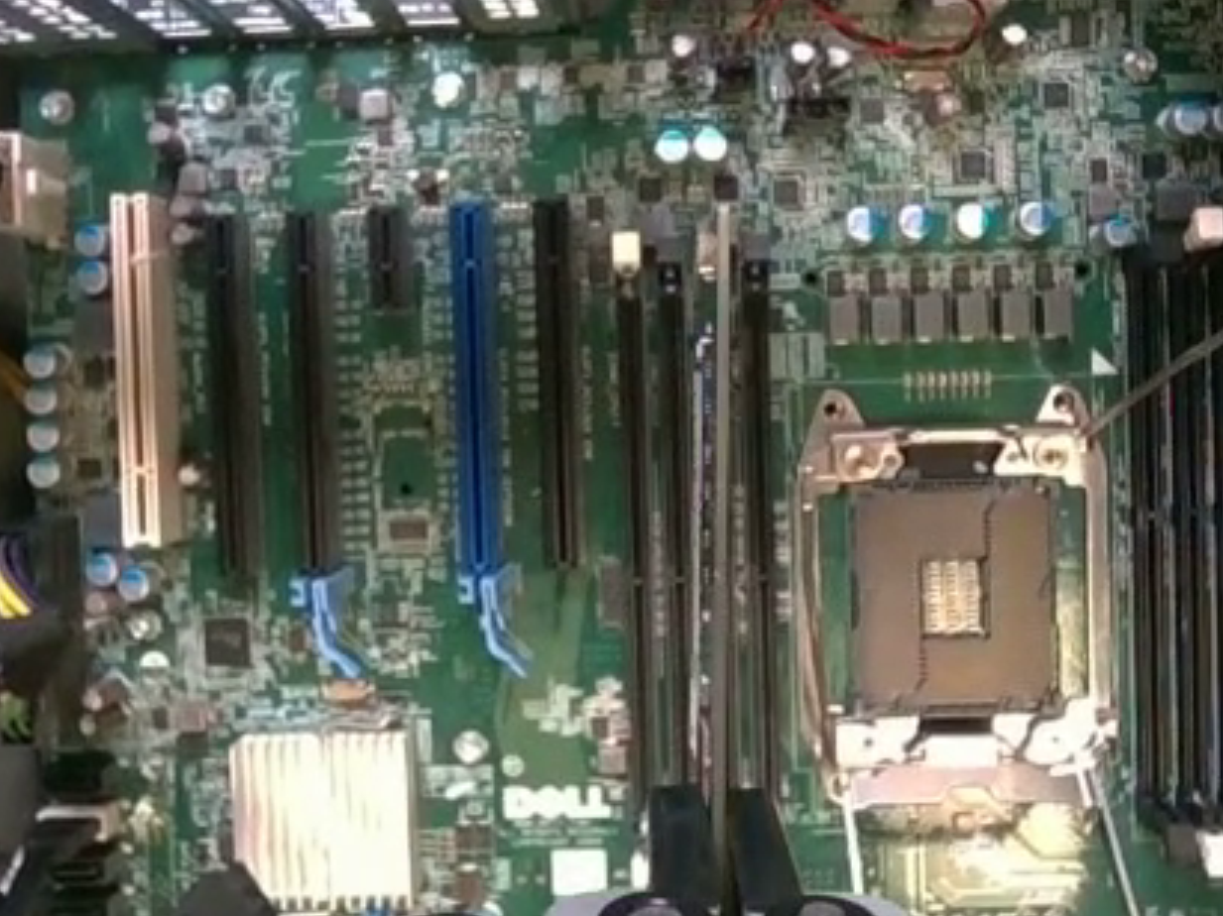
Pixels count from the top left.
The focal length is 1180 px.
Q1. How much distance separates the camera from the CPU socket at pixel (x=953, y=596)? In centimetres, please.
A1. 28.9cm

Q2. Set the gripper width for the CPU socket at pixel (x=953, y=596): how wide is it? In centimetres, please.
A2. 7.7cm

